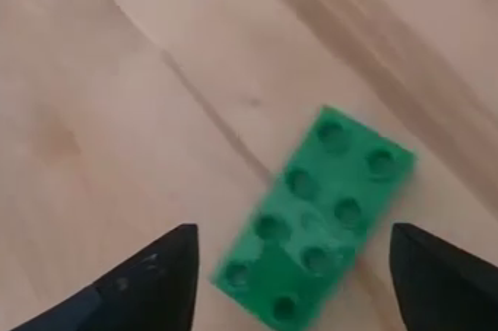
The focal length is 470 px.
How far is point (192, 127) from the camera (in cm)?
17.1
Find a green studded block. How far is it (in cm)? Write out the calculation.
Location: (319, 225)
Edges: (254, 313), (374, 130)
Size in the image = √((374 - 254)² + (313 - 130)²) = 219 px
Physical size ≈ 6.2 cm
Distance from the camera = focal length · physical size / size in the image = 470 · 6.2 / 219 = 13.3 cm
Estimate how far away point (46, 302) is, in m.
0.17
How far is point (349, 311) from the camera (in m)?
0.14
